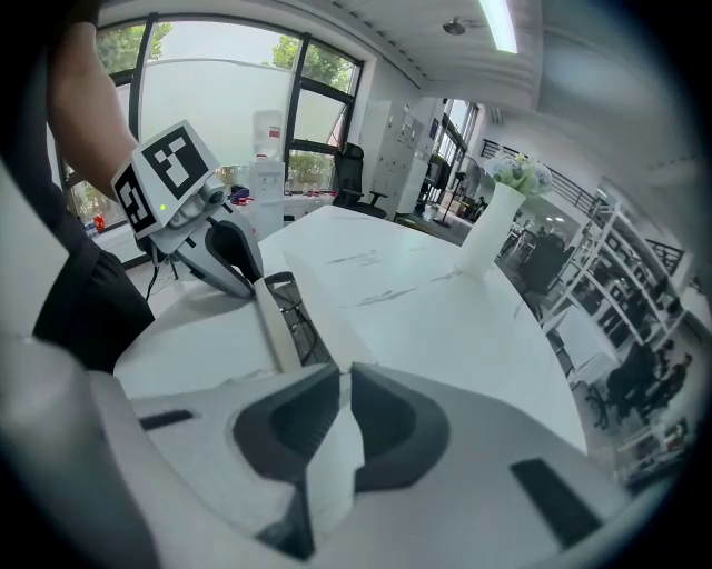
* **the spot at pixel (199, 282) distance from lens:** 202 mm
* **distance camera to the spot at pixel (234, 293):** 182 mm
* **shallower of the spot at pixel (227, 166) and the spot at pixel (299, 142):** The spot at pixel (227, 166)
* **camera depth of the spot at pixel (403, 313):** 236 mm
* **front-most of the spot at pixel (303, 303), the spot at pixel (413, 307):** The spot at pixel (303, 303)
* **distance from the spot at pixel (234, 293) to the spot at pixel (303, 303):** 87 mm
